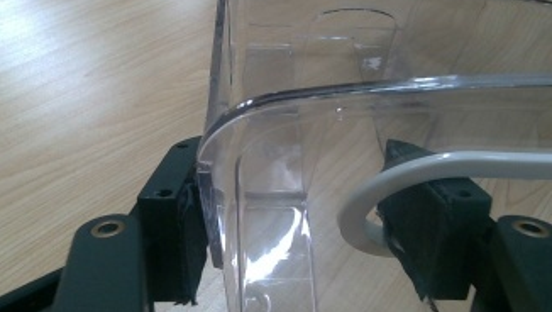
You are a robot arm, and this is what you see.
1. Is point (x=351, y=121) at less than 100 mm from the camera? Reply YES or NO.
YES.
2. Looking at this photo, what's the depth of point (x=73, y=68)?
Around 286 mm.
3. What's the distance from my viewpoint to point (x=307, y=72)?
Around 292 mm.
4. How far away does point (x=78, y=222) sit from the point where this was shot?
Around 200 mm.
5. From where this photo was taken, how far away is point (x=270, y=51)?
Around 308 mm.
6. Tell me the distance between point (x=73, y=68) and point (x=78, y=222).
Around 144 mm.
